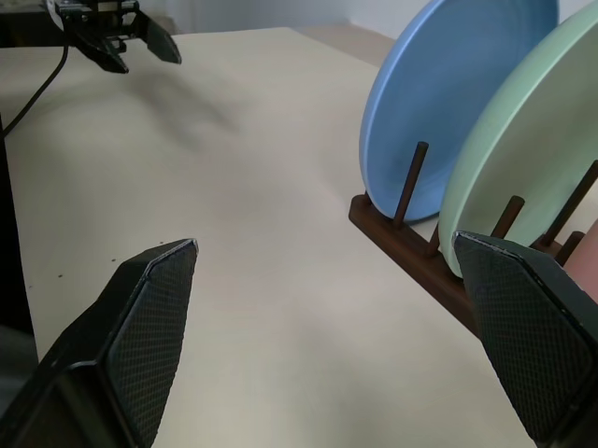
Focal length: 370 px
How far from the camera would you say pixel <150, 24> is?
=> 38.2cm.
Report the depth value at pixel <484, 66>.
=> 26.5cm.
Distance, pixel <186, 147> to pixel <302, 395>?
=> 29.6cm.
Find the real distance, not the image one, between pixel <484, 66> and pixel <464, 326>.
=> 18.6cm.
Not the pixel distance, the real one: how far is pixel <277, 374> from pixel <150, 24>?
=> 36.9cm.
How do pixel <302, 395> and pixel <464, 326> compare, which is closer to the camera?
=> Pixel <302, 395>.
